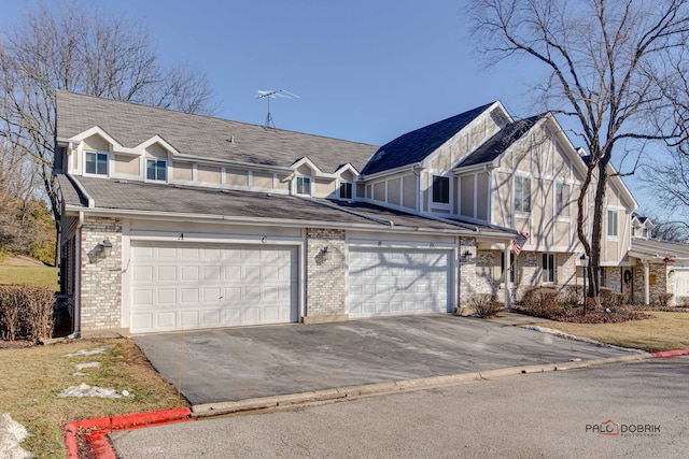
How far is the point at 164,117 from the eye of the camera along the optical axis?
20328 mm

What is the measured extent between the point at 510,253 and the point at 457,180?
12.9 feet

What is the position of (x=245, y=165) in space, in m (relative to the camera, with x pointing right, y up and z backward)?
(-4.03, 2.64, -19.17)

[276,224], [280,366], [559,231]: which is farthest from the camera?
[559,231]

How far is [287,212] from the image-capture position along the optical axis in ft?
48.1

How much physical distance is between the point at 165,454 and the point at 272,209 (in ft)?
34.6

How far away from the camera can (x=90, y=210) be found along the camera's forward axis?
10383 mm

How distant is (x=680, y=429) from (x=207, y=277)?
33.3ft

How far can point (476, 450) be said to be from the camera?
16.5ft

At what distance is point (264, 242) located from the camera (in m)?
13.0

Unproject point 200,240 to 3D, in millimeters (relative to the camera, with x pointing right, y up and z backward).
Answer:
(-3707, -278, -12078)

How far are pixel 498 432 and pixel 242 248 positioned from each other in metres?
8.81

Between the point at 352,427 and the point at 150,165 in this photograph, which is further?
the point at 150,165

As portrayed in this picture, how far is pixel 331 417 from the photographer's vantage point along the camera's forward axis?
616 cm

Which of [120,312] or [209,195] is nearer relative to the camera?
[120,312]

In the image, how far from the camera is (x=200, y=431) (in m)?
5.53

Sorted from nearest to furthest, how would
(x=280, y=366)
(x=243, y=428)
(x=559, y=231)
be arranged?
(x=243, y=428) → (x=280, y=366) → (x=559, y=231)

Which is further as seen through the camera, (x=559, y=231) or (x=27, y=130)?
(x=27, y=130)

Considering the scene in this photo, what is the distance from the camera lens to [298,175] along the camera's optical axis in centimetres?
2080

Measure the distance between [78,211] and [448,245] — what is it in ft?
37.8

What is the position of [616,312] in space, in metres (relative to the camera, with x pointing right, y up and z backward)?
(10.59, -3.23, -18.23)

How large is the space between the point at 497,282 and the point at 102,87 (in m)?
25.4

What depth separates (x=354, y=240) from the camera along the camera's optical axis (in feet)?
48.1
